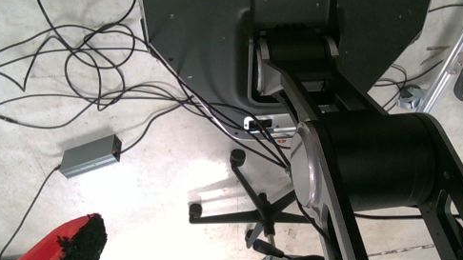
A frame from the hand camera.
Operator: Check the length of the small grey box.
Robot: Around 0.23 metres long.
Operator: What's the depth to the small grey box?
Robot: Close to 1.29 metres.
